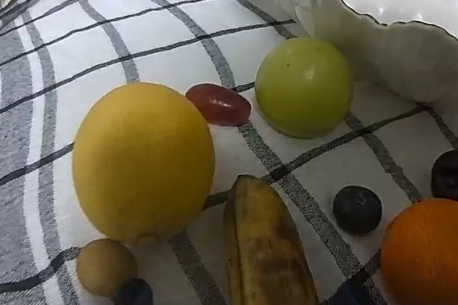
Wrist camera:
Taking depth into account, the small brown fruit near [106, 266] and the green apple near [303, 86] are 4 inches apart.
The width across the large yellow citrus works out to 2 inches.
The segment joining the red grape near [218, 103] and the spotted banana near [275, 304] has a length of 4 inches.
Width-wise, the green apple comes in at 2 inches.
